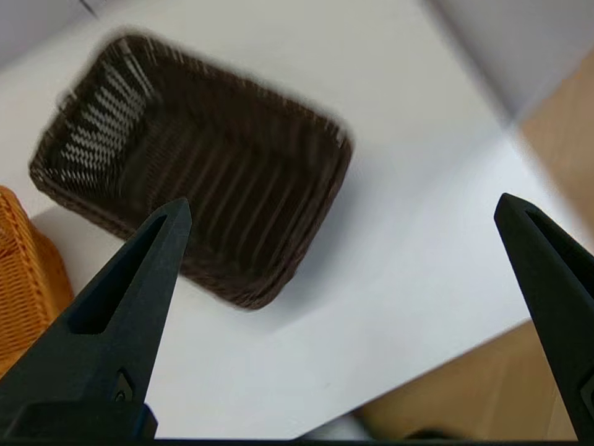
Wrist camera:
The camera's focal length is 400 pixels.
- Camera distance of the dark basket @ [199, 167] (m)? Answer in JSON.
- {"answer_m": 0.500}
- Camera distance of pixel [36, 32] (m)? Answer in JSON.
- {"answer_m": 0.578}
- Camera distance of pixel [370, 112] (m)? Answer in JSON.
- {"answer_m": 0.491}
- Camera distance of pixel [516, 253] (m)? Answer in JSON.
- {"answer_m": 0.112}
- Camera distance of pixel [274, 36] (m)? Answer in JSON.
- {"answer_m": 0.533}
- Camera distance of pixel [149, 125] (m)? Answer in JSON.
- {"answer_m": 0.522}
